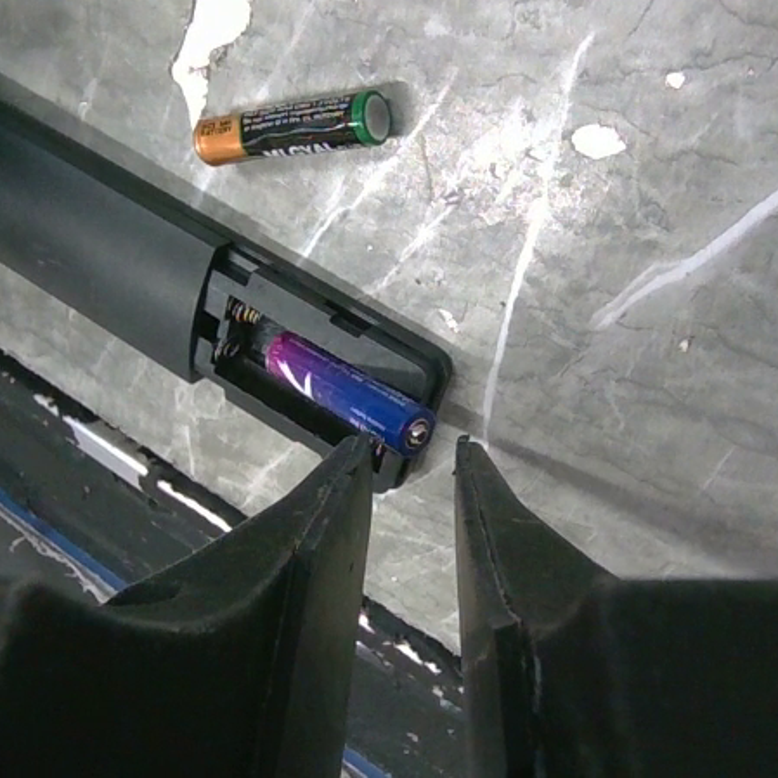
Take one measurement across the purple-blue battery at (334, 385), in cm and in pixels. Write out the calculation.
Physical span: about 4.1 cm
Endpoints: (267, 346), (429, 440)
Apparent span = sqrt((429 - 267)^2 + (440 - 346)^2) = 187 px
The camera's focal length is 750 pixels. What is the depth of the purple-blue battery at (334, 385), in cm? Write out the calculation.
Depth = focal length * physical span / apparent span = 750 * 4.1 / 187 = 16.4 cm
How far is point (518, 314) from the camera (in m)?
0.144
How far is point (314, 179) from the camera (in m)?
0.154
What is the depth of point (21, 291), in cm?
22.0
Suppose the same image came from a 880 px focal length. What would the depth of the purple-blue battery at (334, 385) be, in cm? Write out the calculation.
Depth = focal length * physical span / apparent span = 880 * 4.1 / 187 = 19.3 cm
